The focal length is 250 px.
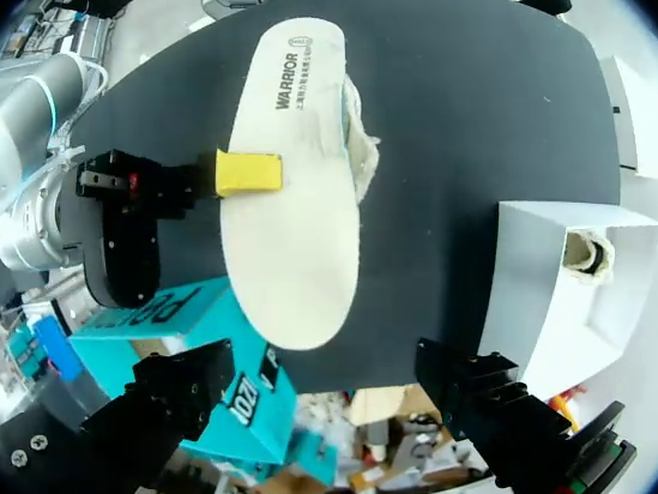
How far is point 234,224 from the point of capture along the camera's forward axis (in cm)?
14.3

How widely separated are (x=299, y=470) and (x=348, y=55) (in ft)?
5.298

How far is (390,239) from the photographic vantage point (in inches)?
12.98

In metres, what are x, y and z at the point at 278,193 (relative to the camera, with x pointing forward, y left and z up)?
(0.143, 0.029, 0.031)

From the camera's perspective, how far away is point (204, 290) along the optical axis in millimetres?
332

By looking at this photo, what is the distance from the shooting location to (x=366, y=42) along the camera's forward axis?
0.248 metres

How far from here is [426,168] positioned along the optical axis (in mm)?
296

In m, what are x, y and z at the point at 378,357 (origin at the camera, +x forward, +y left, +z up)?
(0.393, -0.084, -0.186)

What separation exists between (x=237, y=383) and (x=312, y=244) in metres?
0.244

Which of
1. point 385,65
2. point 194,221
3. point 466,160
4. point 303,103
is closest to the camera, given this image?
point 303,103

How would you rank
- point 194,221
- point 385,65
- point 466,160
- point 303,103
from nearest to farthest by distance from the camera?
point 303,103, point 385,65, point 466,160, point 194,221

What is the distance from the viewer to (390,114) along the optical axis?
0.914ft

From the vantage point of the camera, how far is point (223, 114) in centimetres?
29.1

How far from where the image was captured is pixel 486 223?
0.310 metres

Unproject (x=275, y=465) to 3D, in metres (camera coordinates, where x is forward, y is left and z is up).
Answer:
(0.998, 0.295, -1.219)

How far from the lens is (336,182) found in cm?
14.2

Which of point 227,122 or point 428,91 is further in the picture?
point 227,122

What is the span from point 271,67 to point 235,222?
4.36 inches

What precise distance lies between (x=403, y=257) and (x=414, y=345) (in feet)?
0.526

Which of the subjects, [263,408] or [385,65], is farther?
[263,408]

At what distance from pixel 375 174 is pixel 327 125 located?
17.5 centimetres

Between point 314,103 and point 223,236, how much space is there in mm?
100

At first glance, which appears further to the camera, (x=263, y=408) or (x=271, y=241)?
(x=263, y=408)
